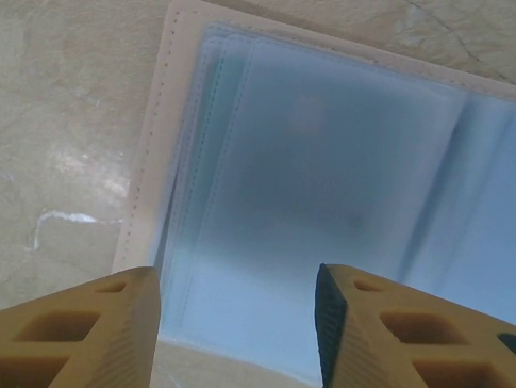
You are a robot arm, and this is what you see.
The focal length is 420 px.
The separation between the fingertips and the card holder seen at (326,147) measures 4.6 cm.
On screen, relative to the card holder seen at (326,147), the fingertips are lower.
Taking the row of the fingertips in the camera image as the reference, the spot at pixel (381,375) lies below it.
